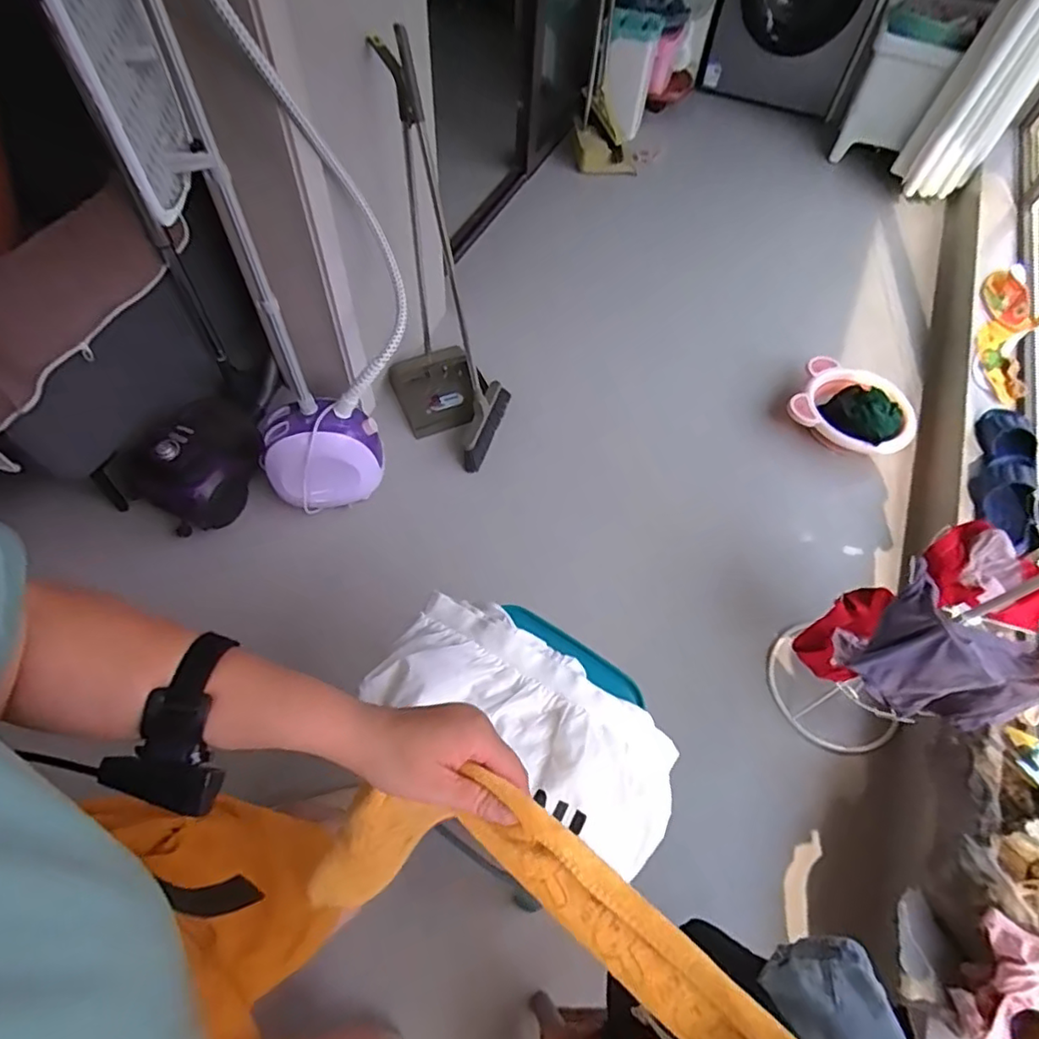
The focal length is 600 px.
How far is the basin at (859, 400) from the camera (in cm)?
167.3
